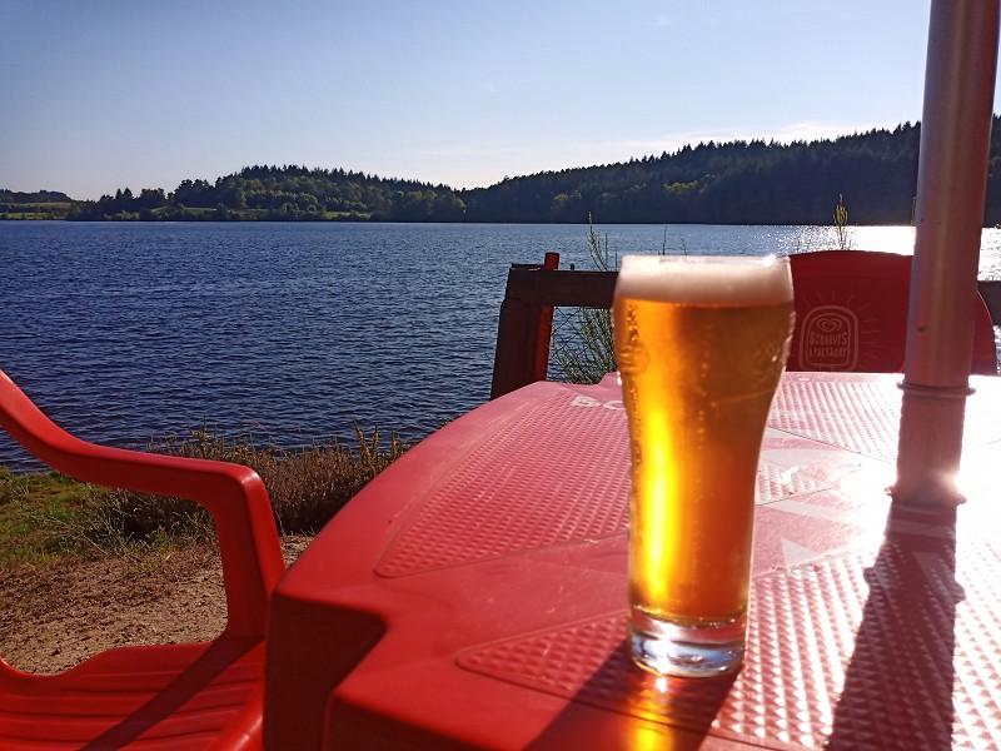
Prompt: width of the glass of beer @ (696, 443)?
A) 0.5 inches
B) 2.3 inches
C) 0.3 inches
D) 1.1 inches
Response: B

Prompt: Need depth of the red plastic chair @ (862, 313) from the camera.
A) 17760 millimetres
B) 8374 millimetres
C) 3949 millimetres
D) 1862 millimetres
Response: D

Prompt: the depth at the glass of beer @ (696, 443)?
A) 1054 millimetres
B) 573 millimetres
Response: B

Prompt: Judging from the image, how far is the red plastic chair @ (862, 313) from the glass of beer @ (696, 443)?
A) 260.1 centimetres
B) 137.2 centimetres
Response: B

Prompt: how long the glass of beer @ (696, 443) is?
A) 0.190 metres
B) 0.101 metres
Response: A

